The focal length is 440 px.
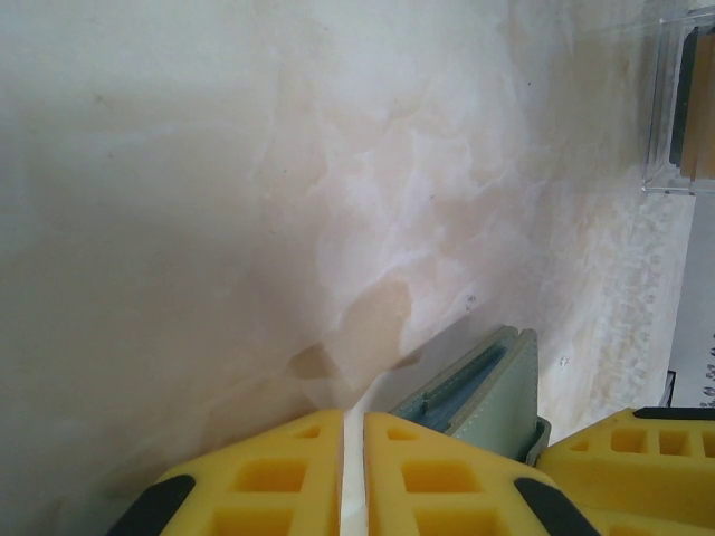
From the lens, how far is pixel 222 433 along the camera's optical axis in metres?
0.077

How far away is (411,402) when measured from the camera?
0.117 m

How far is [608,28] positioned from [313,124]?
185 millimetres

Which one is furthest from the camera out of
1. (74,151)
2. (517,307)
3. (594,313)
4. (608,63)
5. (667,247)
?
(667,247)

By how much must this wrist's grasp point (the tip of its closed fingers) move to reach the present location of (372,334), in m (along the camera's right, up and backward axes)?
(0.004, 0.019, -0.010)

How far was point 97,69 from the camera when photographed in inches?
2.17

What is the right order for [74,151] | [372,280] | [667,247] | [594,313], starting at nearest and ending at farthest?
[74,151]
[372,280]
[594,313]
[667,247]

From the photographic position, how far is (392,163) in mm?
100

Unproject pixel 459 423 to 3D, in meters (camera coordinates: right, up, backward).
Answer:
(0.027, -0.037, -0.107)

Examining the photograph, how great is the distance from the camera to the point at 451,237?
12.3 cm

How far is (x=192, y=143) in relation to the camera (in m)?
0.065

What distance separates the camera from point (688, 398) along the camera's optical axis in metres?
0.616

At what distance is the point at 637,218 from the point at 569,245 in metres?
0.137

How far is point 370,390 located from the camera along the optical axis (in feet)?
0.350

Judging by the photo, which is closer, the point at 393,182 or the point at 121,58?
the point at 121,58

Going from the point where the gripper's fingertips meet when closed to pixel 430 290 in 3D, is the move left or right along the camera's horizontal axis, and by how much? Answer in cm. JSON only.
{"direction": "right", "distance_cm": 2.1}

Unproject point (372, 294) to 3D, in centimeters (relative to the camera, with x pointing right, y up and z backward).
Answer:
(0.5, -0.5, -10.2)

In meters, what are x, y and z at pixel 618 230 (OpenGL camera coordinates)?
(0.161, 0.025, -0.262)

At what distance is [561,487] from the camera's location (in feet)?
0.475

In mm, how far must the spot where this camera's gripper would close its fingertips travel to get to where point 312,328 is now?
25

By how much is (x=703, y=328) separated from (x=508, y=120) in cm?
63.0

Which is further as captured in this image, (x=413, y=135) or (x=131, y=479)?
(x=413, y=135)

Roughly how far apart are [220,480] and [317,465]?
0.014m

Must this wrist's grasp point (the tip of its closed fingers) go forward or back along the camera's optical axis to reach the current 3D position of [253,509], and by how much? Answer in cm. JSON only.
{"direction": "back", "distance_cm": 3.6}

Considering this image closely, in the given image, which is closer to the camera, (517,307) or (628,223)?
(517,307)

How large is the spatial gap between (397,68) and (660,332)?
19.50 inches

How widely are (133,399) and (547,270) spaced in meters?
0.166
